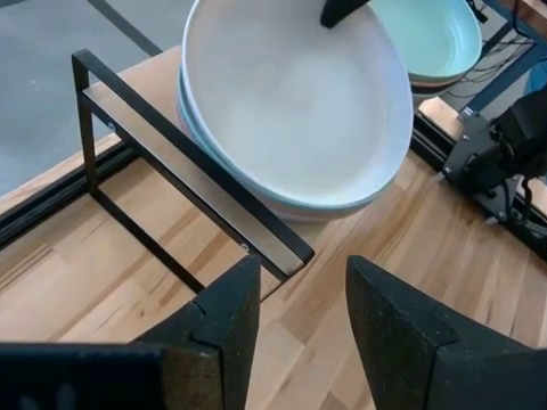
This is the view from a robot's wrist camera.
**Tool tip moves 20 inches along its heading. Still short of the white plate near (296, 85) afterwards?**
No

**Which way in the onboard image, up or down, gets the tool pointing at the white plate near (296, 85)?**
Up

